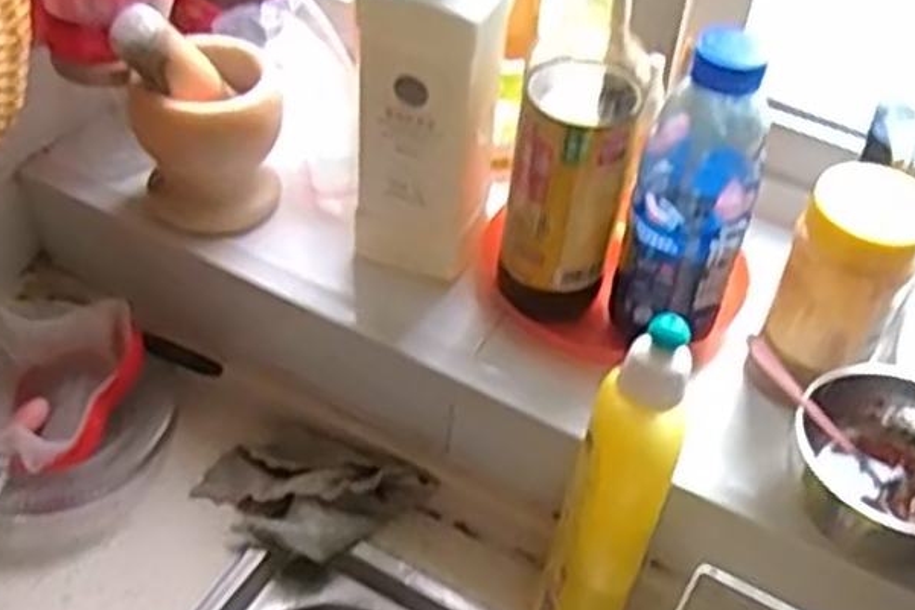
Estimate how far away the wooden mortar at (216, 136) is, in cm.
76.7
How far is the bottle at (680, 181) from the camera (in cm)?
66.7
